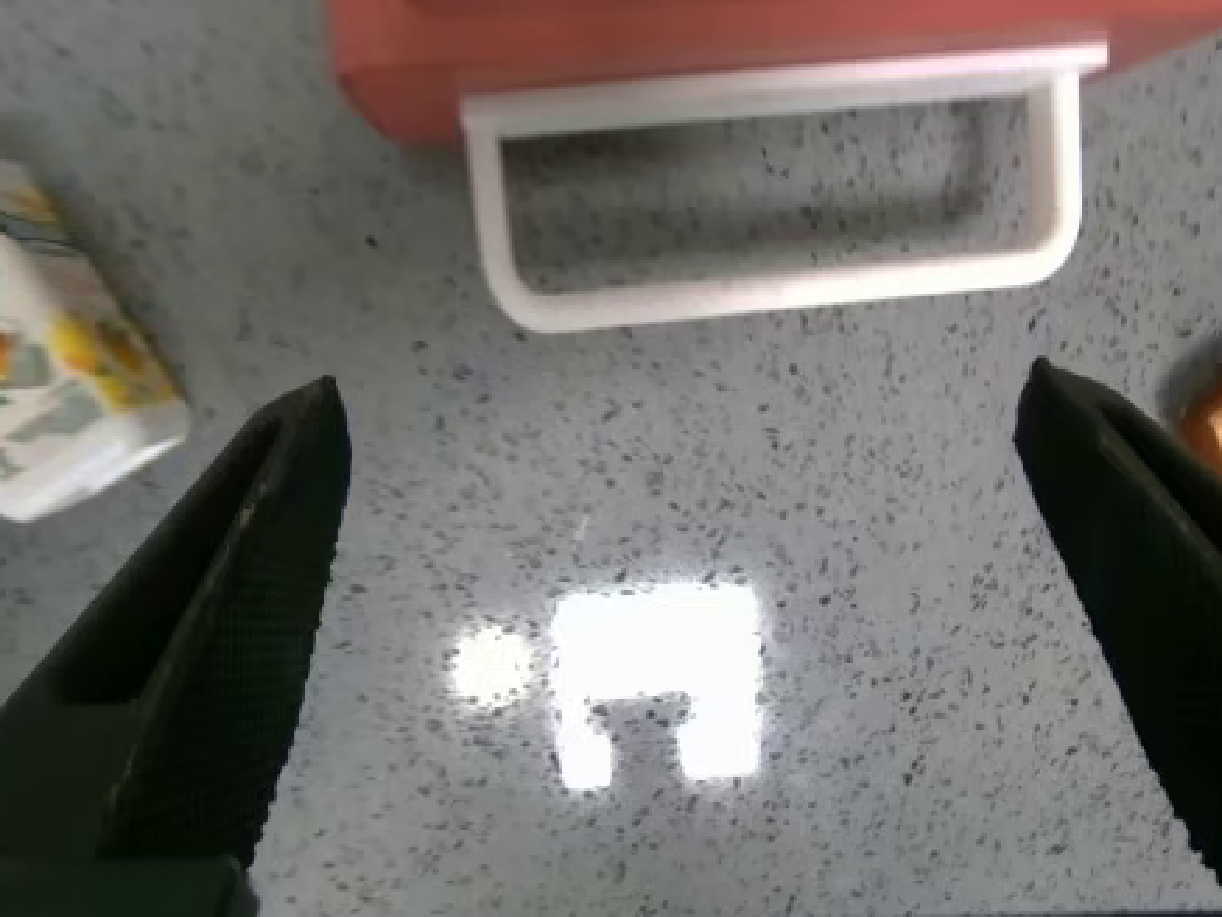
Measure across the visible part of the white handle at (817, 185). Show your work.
Physical span ≈ 14.7 cm
Edge pixels: (477, 217), (1078, 162)
Span in pixels = √((1078 − 477)² + (217 − 162)²) = 604 px
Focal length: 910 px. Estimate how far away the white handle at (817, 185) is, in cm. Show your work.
Distance = focal length × physical span ÷ span in pixels = 910 × 14.7 ÷ 604 = 22.1 cm
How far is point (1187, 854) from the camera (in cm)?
30.1
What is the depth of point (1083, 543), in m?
0.103
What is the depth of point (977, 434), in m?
0.274
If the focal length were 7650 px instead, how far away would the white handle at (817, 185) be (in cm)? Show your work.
Distance = focal length × physical span ÷ span in pixels = 7650 × 14.7 ÷ 604 = 186.2 cm
